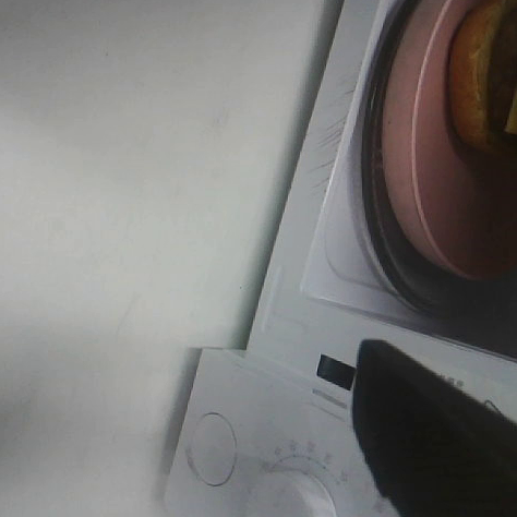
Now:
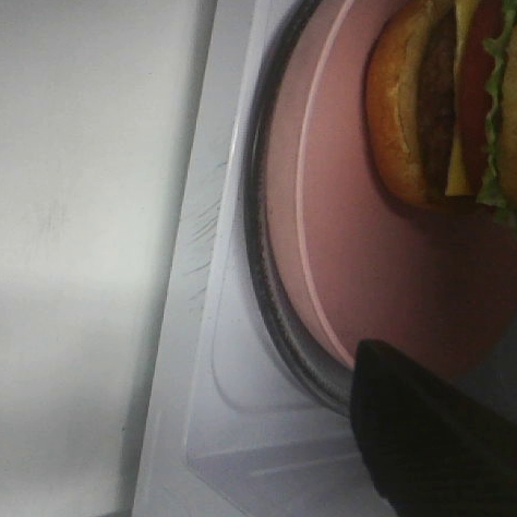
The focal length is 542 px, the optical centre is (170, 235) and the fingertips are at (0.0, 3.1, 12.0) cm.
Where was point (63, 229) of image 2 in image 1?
[226, 127]
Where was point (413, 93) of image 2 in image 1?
[488, 59]
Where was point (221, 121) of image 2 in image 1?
[352, 60]
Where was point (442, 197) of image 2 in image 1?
[498, 139]
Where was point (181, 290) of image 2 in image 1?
[305, 182]
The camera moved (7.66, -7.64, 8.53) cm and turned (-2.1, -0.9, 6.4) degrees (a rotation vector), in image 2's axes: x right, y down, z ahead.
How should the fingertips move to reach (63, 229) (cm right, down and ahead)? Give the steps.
In image 1: (226, 127)
Lens distortion: small
Without the rotation = (226, 127) rotated by (2.1, 0.9, -6.4) degrees = (221, 100)
Shift in x = 221 - 63 = 158 px
Pixels from centre = 221 - 170 = 51 px
Depth = (focal length × move right - pixels from centre × move ahead) / shift = (542 × 7.66 - 51 × 8.53) / 158 = (4151.72 - 435.03) / 158 = 3716.69 / 158 = 23.5 cm
Right of the camera = (x - centre x) × depth / focal length = (63 - 170) × 23.5 / 542 = -4.6 cm
Down from the camera = (y - centre y) × depth / focal length = (229 - 235) × 23.5 / 542 = -0.3 cm
From the fingertips = (right, down, depth) - fingertips = (-4.6, -0.3, 23.5) - (0.0, 3.1, 12.0) = (-4.6, -3.4, 11.5) cm
Would the fingertips close on that exact spot? no
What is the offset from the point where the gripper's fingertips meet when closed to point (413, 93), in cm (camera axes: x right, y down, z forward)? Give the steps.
In image 1: (488, 59)
Lens distortion: small
Without the rotation = (488, 59) rotated by (2.1, 0.9, -6.4) degrees = (481, -1)
Shift in y = -1 - 93 = -94 px
Pixels from centre = -1 - 235 = -236 px
Depth = (focal length × move down - pixels from centre × move ahead) / shift = (542 × (-7.64) - (-236) × 8.53) / (-94) = (-4140.88 - (-2013.08)) / (-94) = -2127.8 / (-94) = 22.6 cm
Right of the camera = (x - centre x) × depth / focal length = (413 - 170) × 22.6 / 542 = 10.1 cm
Down from the camera = (y - centre y) × depth / focal length = (93 - 235) × 22.6 / 542 = -5.9 cm
From the fingertips = (right, down, depth) - fingertips = (10.1, -5.9, 22.6) - (0.0, 3.1, 12.0) = (10.1, -9.0, 10.6) cm
Would the fingertips close on that exact spot? no
